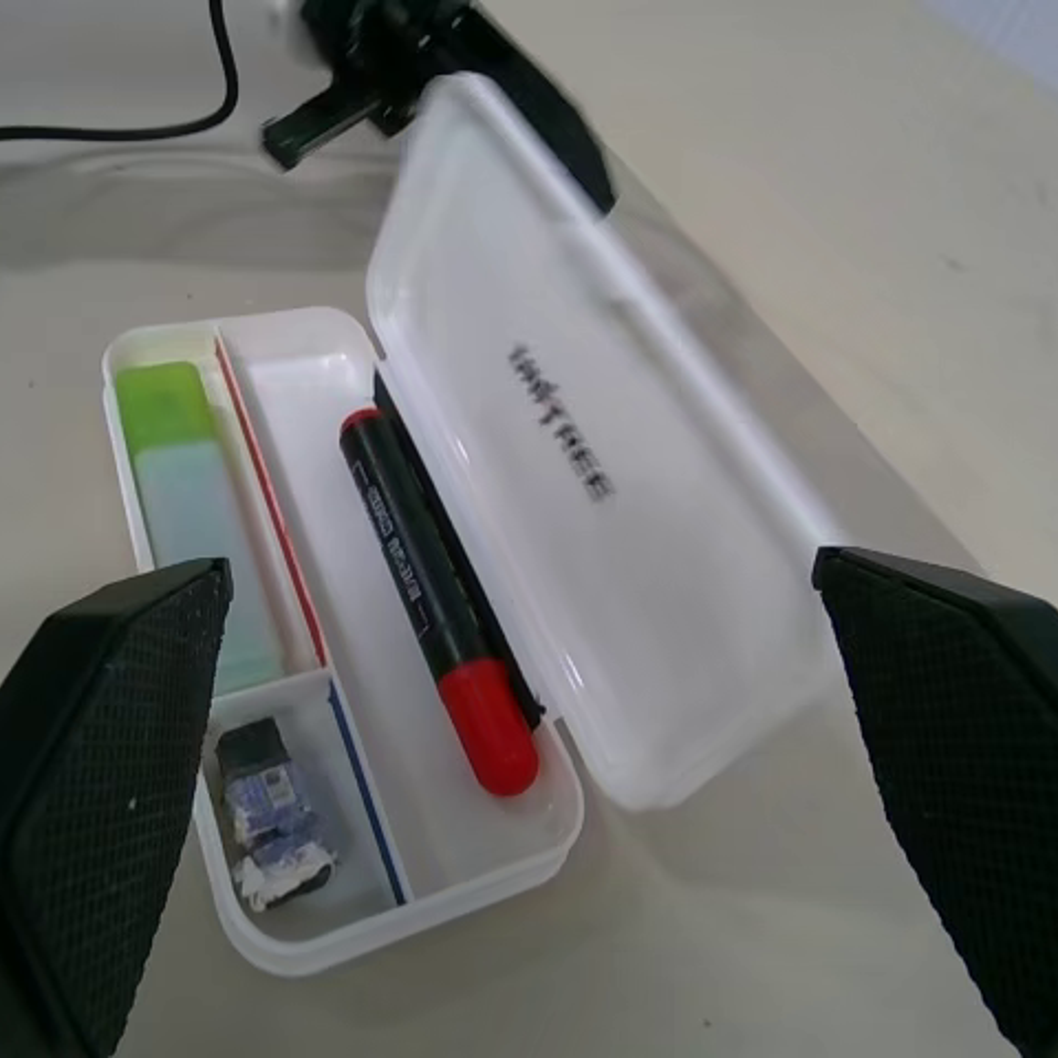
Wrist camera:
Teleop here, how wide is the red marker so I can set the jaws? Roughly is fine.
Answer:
16mm
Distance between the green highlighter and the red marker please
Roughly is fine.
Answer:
89mm
